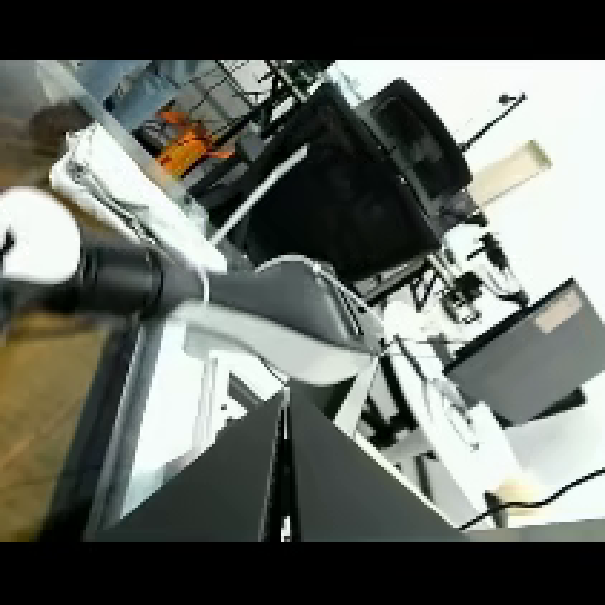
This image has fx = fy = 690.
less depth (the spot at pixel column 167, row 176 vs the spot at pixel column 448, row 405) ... the spot at pixel column 167, row 176
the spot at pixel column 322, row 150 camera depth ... 1.8 m
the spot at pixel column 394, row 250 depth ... 1.8 m
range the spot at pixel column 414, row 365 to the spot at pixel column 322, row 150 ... 0.7 m
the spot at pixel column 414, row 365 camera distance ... 2.0 m
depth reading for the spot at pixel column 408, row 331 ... 2.1 m
